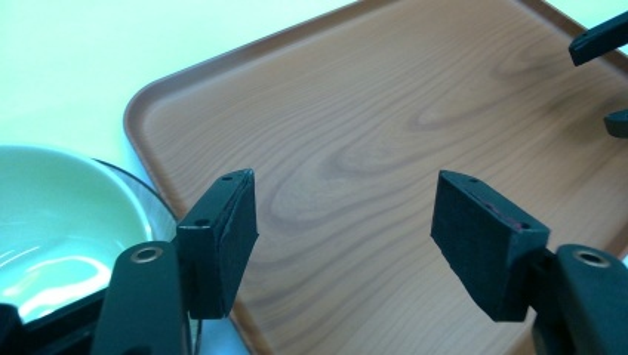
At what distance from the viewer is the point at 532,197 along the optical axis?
21.7 cm

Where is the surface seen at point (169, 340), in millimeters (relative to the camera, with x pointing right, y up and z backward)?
(-22, -25, -49)

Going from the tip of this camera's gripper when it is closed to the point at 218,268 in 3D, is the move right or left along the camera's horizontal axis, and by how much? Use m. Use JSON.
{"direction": "left", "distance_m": 0.031}

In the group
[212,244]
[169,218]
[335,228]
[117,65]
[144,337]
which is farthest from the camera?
[117,65]

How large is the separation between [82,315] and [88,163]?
0.081 meters

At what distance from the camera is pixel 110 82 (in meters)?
0.228

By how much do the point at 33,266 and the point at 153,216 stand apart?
0.207ft

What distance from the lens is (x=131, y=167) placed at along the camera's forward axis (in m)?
0.199

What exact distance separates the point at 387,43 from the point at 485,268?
0.242 meters

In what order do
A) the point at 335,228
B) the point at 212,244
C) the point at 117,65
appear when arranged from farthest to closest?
the point at 117,65, the point at 335,228, the point at 212,244

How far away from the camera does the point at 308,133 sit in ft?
0.734

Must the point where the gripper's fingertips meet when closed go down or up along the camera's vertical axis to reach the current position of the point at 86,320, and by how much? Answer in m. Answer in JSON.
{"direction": "down", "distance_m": 0.021}

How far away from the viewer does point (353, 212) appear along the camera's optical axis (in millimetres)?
199

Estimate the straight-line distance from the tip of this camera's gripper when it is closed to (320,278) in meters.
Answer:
0.082

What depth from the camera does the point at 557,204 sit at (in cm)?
21.6

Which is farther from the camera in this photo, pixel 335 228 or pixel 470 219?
pixel 335 228

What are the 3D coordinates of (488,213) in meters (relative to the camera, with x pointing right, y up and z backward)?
(0.042, -0.009, -0.077)

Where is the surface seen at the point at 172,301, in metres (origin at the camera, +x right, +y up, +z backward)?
(-0.025, -0.022, -0.056)

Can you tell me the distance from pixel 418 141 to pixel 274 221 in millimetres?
117

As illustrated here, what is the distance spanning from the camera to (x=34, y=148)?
123 mm

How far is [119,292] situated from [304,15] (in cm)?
28.3

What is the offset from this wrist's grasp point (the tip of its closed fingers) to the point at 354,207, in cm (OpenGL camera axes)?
(1.6, -1.1, -8.7)

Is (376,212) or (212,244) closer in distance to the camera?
(212,244)

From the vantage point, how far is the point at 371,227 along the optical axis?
19.6 cm

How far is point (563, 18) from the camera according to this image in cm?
29.6

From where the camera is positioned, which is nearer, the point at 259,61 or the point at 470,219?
the point at 470,219

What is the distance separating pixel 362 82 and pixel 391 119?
0.040m
